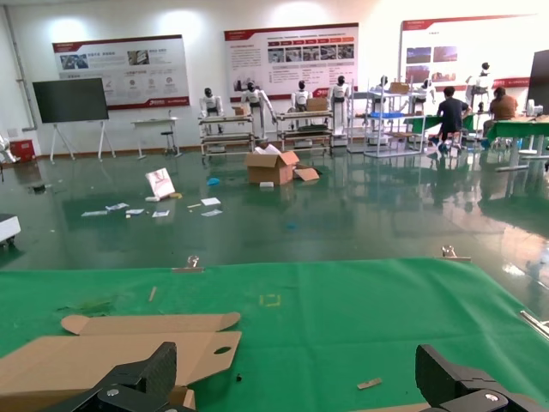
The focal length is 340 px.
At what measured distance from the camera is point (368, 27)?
22.349 feet

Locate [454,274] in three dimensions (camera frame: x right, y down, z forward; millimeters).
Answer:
(361, 134, 678)

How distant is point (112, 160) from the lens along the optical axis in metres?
6.933

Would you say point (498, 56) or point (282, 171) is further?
point (498, 56)

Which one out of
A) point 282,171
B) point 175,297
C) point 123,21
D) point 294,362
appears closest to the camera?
point 294,362

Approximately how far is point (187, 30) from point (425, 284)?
762.1 centimetres

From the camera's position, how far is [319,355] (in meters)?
0.484

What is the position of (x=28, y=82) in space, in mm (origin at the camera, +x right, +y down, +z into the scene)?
(-5063, -2562, 6791)

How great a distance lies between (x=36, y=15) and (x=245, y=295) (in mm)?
8471

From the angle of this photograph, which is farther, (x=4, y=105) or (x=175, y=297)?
(x=4, y=105)

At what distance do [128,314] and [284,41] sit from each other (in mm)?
7338

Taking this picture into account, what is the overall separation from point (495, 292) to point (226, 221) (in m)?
2.979

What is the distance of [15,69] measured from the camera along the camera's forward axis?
6539 millimetres

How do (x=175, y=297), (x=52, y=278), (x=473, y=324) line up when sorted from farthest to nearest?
(x=52, y=278)
(x=175, y=297)
(x=473, y=324)

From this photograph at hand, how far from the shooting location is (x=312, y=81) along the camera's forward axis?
718.6 cm

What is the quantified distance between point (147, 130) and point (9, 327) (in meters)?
7.388

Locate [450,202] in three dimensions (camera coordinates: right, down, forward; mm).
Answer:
(2010, -59, 3854)

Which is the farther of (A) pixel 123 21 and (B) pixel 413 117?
(A) pixel 123 21

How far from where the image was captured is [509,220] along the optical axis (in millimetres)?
3287

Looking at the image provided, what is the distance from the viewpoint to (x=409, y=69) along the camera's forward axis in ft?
22.146

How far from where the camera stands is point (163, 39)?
272.08 inches

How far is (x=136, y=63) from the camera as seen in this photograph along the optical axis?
22.884 ft

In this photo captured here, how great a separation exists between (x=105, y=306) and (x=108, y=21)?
7852 mm
